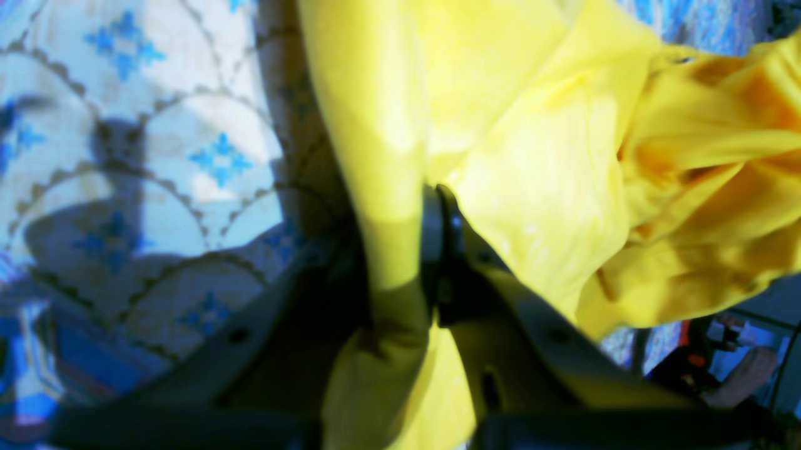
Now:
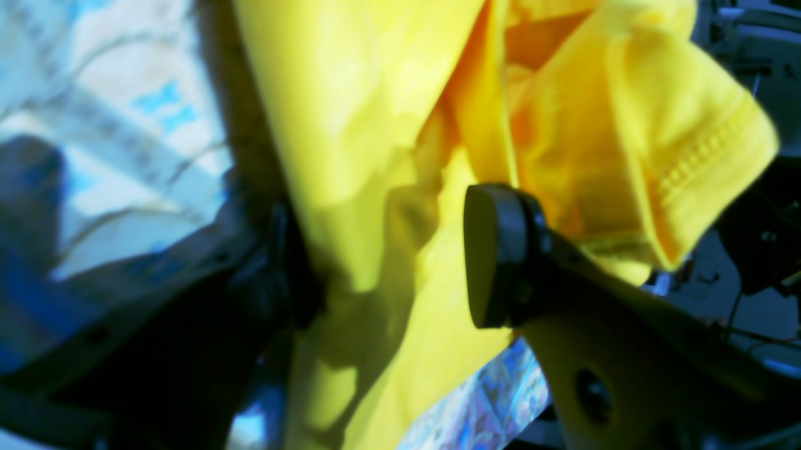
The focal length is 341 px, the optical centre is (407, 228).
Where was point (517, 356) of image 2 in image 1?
hidden
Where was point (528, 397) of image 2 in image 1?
hidden
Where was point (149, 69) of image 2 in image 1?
[204, 123]
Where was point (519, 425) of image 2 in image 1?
hidden
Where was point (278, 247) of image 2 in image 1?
moved
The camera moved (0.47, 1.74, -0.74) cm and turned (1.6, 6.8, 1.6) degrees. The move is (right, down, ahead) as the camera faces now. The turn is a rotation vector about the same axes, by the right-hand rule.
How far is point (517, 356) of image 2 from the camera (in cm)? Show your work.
Same point in image 1: hidden, so can't triangulate
Depth ≈ 28.1 cm
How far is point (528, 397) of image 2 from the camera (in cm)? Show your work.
Same point in image 1: hidden, so can't triangulate
Depth ≈ 31.6 cm
